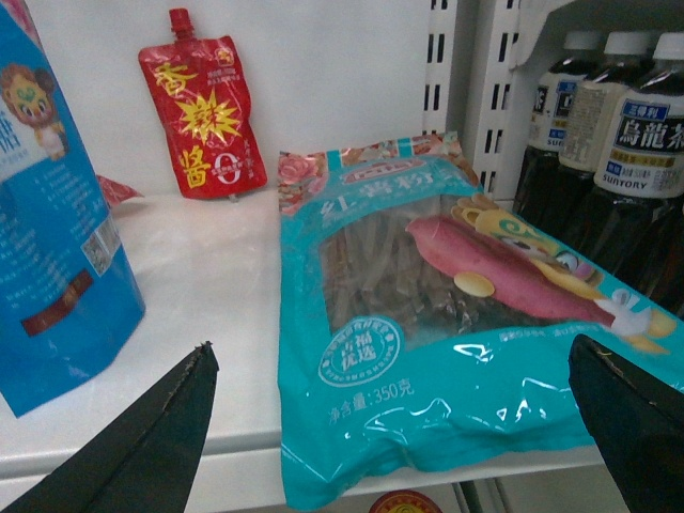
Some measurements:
1. In 3D, how far are the fingertips from the blue bag at (53, 214)?
Around 198 mm
2. What's the along-axis gap between the gripper tips and the red sauce pouch at (204, 112)?
Around 365 mm
3. What's the sideways correction so the jaws line up with the red sauce pouch at (204, 112)?
Left by 151 mm
